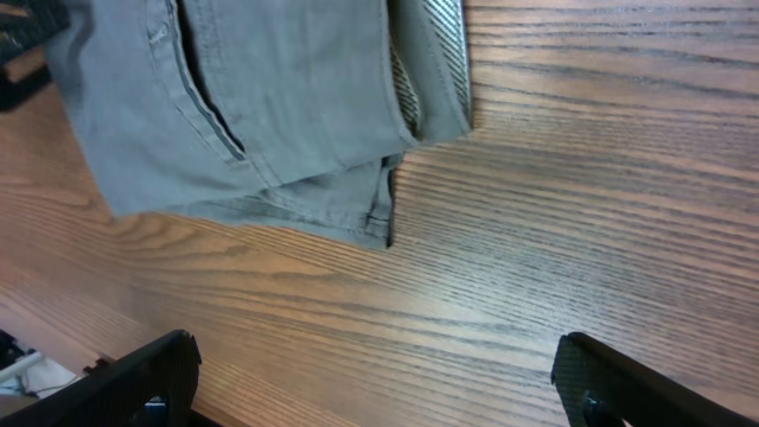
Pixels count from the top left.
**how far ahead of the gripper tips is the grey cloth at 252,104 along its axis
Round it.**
0.14 m

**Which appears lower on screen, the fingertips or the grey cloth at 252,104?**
the fingertips

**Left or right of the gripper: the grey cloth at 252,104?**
left

